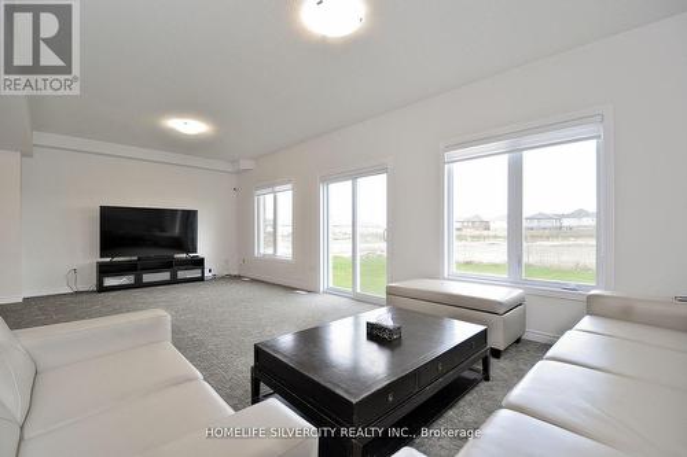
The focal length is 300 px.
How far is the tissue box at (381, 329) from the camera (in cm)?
185.3
